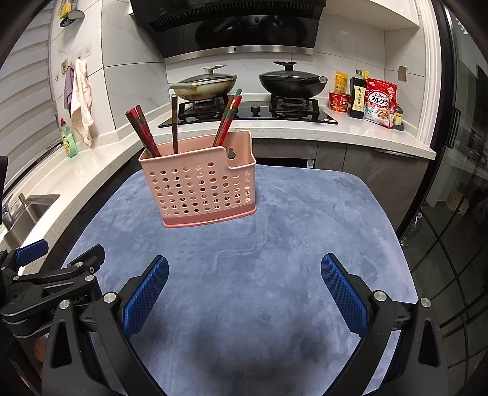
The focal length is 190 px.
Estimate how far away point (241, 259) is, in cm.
28.5
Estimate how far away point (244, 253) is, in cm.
29.4
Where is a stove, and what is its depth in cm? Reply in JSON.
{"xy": [290, 109], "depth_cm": 77.4}
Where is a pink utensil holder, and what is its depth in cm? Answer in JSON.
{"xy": [200, 185], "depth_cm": 29.5}
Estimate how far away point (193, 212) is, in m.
0.33
